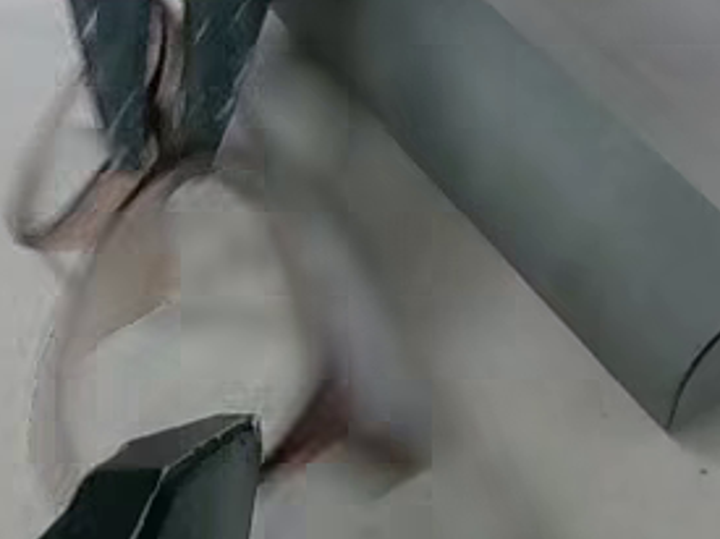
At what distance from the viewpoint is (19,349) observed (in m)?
0.16

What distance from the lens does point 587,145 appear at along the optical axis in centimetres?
14.9

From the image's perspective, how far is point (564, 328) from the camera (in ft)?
0.54

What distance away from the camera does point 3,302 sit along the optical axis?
0.16 metres

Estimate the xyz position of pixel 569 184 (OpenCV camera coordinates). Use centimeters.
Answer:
(3.0, -1.2, 14.8)

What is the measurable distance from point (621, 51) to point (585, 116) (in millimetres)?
72

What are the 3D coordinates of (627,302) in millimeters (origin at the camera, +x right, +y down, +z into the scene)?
(37, 5, 141)

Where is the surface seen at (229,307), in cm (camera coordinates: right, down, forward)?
(-2.0, 0.6, 16.0)

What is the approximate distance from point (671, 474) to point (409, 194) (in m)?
0.07

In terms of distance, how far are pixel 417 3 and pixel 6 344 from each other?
83mm

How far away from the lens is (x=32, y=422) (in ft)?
0.49

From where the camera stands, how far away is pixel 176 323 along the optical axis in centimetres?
15.8

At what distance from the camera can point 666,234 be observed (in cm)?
13.9

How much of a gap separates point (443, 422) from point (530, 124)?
46mm

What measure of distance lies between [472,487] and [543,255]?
0.119ft

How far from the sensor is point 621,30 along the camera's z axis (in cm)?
21.8

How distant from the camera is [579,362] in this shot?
6.36 inches

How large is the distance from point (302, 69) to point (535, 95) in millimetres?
60
